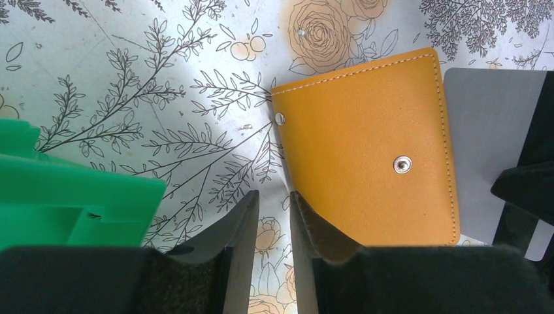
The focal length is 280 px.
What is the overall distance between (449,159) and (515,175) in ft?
0.091

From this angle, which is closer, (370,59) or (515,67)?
(370,59)

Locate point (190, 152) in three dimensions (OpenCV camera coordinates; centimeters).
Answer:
(-4.3, -0.4, 13.8)

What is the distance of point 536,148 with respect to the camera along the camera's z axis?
116 mm

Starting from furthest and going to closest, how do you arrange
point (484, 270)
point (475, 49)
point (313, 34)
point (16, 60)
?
point (475, 49)
point (313, 34)
point (16, 60)
point (484, 270)

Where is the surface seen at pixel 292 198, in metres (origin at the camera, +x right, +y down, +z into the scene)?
(0.007, 0.019, 0.139)

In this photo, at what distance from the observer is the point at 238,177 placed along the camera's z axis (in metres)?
0.148

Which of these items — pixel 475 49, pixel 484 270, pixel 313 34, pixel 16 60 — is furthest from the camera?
pixel 475 49

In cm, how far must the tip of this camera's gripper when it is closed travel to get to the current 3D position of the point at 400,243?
7.2

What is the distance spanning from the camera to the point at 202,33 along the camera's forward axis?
135mm

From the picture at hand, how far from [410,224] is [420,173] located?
28 millimetres

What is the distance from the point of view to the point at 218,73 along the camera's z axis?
0.457 ft

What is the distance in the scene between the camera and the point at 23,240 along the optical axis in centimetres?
11.7

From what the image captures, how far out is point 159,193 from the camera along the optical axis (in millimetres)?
104

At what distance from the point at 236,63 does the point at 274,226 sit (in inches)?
3.51

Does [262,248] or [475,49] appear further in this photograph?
[475,49]

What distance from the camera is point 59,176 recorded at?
0.069 metres

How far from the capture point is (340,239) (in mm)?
83

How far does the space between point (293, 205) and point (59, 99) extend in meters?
0.111

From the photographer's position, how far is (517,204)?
0.121 metres

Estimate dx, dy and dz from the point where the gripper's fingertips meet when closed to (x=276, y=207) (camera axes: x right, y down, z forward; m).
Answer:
(0.001, 0.008, 0.008)

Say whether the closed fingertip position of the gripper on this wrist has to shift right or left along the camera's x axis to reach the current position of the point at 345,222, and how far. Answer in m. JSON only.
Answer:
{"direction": "right", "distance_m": 0.037}

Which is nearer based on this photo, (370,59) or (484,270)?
(484,270)

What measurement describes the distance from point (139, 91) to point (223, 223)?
2.99 inches

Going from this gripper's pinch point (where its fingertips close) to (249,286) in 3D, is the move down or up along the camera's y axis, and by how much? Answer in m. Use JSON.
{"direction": "down", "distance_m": 0.034}

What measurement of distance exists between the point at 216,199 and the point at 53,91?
0.084 metres

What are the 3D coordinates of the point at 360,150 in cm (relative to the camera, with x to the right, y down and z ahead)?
(4.1, -0.5, 13.9)
